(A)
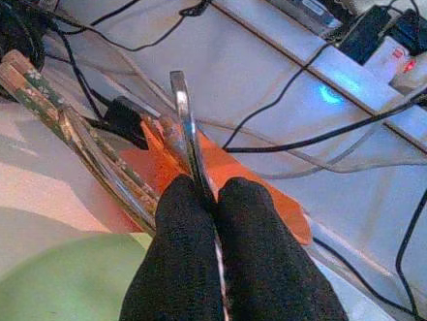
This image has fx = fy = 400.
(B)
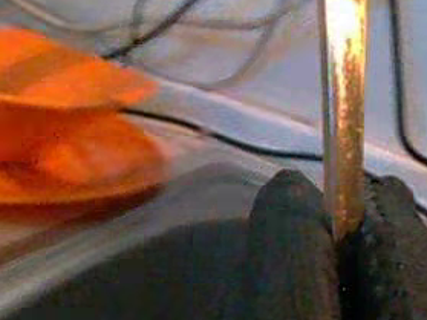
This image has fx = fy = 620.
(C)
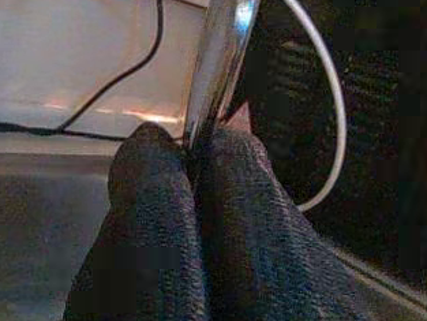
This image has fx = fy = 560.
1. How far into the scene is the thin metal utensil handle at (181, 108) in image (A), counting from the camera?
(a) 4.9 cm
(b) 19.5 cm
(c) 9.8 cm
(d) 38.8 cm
c
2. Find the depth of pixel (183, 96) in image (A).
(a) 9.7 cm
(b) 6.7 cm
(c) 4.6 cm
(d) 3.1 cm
a
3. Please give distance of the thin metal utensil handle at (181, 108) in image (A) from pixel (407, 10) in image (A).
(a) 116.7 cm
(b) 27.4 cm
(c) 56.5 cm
c
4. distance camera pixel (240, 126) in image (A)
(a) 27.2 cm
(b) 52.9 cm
b
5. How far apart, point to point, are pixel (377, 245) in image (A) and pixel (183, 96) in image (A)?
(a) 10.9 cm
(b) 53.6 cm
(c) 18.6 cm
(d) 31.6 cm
b
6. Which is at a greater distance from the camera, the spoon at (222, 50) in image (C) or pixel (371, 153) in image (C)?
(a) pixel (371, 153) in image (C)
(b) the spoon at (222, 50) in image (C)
a
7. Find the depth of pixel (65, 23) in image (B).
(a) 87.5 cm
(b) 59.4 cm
b
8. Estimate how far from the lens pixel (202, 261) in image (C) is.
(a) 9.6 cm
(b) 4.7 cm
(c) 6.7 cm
c
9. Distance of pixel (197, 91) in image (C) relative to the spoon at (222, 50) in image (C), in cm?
0.9 cm.
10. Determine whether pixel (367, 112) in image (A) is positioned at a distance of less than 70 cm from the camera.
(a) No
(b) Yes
b
